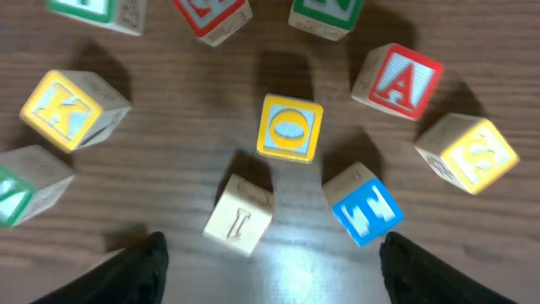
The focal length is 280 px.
With x increasing to the right across the image, is the x-coordinate of the yellow cube at pixel column 291, row 118 greater than that of the yellow-topped cube at pixel column 76, row 109?
Answer:
yes
If you trim the photo inward from its left edge, which gets cut off first, the yellow-topped cube at pixel column 76, row 109 or the yellow cube at pixel column 291, row 118?
Answer:
the yellow-topped cube
